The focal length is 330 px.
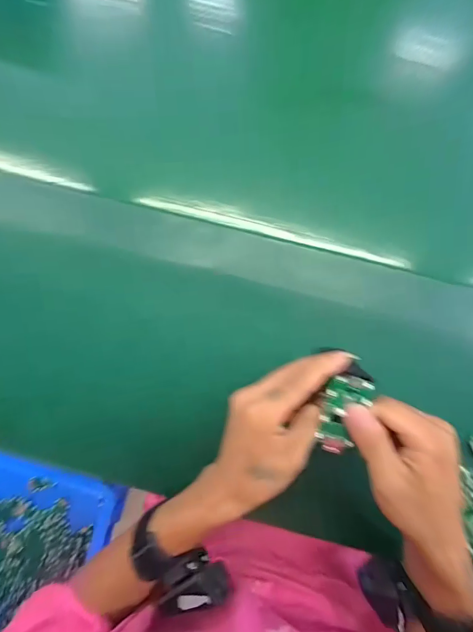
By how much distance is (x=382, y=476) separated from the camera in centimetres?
24.2

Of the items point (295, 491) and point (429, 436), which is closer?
point (429, 436)

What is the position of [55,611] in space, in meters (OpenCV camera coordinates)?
(-0.155, 0.254, 0.274)

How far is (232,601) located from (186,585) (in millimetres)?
57

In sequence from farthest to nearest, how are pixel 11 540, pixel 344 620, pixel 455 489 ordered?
pixel 11 540, pixel 344 620, pixel 455 489

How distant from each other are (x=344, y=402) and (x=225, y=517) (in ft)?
0.431

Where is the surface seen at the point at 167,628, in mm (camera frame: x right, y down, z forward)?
(-59, 265, 273)

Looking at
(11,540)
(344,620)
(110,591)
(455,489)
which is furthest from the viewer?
(11,540)

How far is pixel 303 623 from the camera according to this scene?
1.149ft

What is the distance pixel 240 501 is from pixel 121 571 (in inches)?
5.20

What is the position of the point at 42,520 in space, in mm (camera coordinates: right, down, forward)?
(-377, 398, 625)

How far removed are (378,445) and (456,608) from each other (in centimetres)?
14.9

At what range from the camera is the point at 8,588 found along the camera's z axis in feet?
1.980

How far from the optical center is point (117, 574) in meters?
0.282

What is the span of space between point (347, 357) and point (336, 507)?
22.8 cm

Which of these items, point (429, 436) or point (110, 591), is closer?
point (429, 436)

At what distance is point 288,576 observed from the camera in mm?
378

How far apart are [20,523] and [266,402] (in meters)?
0.673

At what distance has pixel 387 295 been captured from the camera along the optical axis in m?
0.360

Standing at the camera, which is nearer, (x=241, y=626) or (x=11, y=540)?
(x=241, y=626)

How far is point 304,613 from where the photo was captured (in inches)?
13.99

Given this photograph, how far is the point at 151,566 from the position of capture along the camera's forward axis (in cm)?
28.3

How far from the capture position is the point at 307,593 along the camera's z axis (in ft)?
1.203
